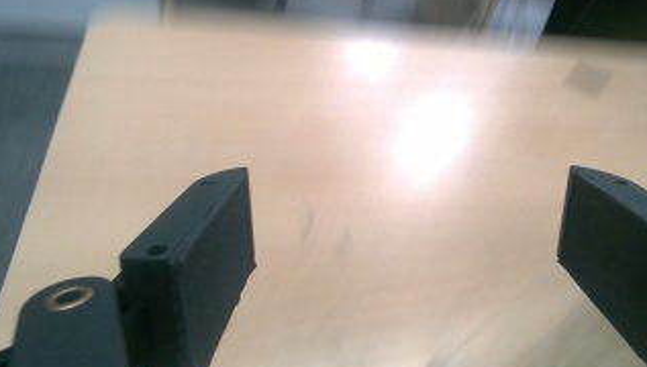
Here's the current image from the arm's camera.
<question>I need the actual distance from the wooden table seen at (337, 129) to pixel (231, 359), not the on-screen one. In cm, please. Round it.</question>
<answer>20 centimeters.</answer>
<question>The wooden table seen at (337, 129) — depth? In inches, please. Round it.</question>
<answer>14 inches.</answer>
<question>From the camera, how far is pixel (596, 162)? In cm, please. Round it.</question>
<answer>39 centimeters.</answer>
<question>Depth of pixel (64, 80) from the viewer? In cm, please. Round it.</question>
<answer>140 centimeters.</answer>
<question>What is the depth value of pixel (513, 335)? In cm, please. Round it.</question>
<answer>24 centimeters.</answer>
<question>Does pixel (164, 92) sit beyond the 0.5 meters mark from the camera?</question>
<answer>No.</answer>
